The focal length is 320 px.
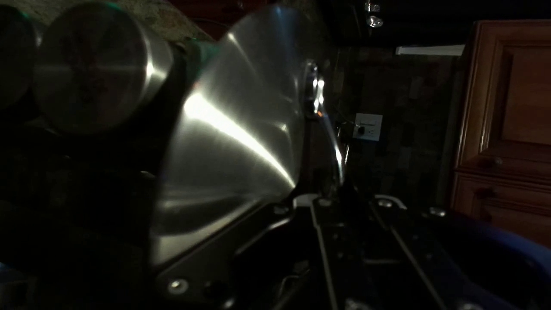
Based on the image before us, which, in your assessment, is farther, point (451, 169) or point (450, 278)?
point (451, 169)

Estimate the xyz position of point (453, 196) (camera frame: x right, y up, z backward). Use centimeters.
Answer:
(47.9, -11.1, -86.0)

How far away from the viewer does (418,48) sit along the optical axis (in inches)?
51.17

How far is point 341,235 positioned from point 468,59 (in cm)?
103.6

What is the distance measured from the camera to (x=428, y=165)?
121.1cm

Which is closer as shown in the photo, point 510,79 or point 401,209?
point 401,209

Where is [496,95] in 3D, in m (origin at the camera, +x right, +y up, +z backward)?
(0.601, 0.166, -0.868)

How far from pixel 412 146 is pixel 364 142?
0.607ft

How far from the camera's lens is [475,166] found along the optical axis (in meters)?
0.849

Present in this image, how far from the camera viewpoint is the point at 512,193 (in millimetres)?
807

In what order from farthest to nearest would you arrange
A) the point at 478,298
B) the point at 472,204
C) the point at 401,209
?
the point at 472,204 → the point at 401,209 → the point at 478,298

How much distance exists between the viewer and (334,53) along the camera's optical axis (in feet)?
4.573

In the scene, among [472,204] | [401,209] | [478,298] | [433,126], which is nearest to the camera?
[478,298]

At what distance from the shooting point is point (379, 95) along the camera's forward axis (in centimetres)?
133.5

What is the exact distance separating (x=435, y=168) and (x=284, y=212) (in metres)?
1.231

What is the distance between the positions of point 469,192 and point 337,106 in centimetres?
69.2

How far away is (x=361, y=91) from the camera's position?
4.493ft

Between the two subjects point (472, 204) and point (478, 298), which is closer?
point (478, 298)

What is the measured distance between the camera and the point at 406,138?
126.1 cm

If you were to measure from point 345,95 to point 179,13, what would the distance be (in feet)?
3.251

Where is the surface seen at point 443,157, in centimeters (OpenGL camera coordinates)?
(61.8, -0.5, -117.9)

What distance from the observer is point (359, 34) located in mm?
1279

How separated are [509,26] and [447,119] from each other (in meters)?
0.396
